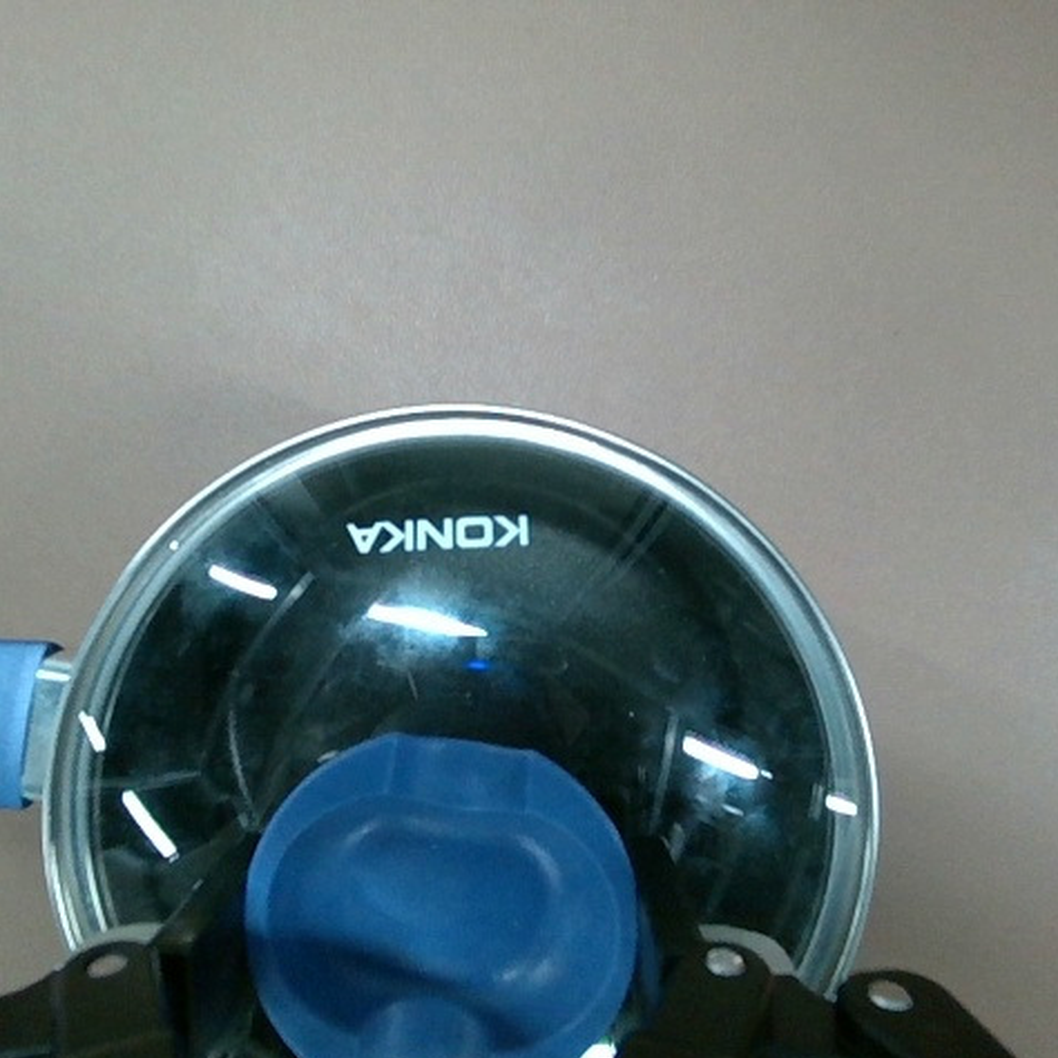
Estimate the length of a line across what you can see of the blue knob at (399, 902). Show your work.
Real size ≈ 6.1 cm
Endpoints: (244, 902), (639, 902)
Size in pixels = 639 - 244 = 395 px
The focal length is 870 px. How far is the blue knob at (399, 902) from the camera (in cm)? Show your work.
Depth = focal length * real size / size in pixels = 870 * 6.1 / 395 = 13.4 cm
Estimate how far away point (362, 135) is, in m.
0.26
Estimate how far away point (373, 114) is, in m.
0.26
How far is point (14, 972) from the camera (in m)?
0.27
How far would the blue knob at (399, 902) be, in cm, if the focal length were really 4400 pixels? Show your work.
Depth = focal length * real size / size in pixels = 4400 * 6.1 / 395 = 67.9 cm
